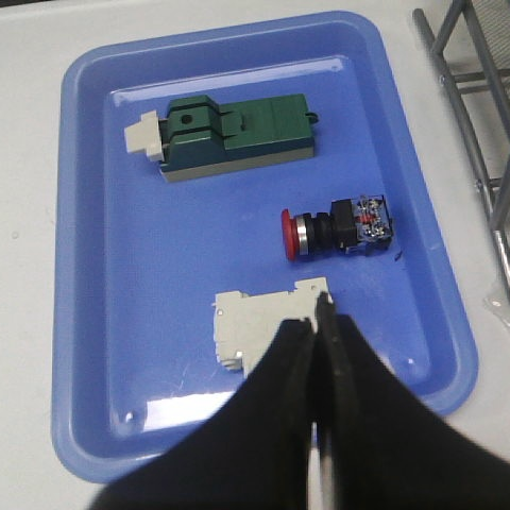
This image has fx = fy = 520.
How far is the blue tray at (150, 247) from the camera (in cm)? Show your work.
Actual span ≈ 26.2 cm
Edges: (57, 273), (429, 199)
Apparent span = √((429 − 57)² + (273 − 199)²) = 379 px
Distance = focal length × actual span / apparent span = 520 × 26.2 / 379 = 35.9 cm
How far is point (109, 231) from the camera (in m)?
0.40
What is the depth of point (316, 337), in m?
0.12
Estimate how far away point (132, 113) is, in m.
0.44
